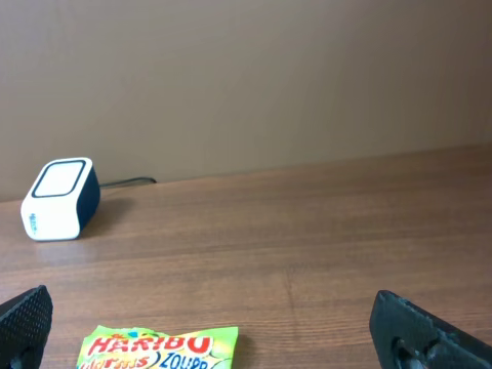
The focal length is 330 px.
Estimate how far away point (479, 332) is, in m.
0.276
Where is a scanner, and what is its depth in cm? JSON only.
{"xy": [59, 199], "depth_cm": 48.2}
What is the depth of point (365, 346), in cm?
27.7
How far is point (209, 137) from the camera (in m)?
0.612
